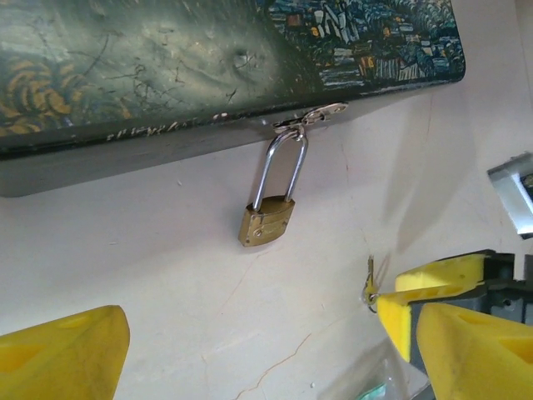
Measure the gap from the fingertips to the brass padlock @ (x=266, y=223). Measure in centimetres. The separation between the fingertips and the brass padlock @ (x=266, y=223) measures 8.9 cm.
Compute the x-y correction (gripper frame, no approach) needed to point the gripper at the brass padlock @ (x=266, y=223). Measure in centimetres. To line the gripper up with the brass padlock @ (x=266, y=223) in its own frame, it should move 0.3 cm to the left and 2.0 cm down.
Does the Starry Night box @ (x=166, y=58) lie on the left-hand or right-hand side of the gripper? With respect to the fingers, the Starry Night box @ (x=166, y=58) is located on the left.
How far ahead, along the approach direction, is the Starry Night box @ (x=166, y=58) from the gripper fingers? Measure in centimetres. The gripper's remaining advance to be level with the Starry Night box @ (x=166, y=58) is 2.9 cm.
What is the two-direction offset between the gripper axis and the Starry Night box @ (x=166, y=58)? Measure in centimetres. The sideways and vertical offset from the gripper's axis to the Starry Night box @ (x=166, y=58) is 3.0 cm to the left and 6.7 cm up.
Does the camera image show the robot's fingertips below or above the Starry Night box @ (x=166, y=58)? In the camera image, the robot's fingertips are below the Starry Night box @ (x=166, y=58).
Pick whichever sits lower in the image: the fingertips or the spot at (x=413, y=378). The spot at (x=413, y=378) is lower in the image.
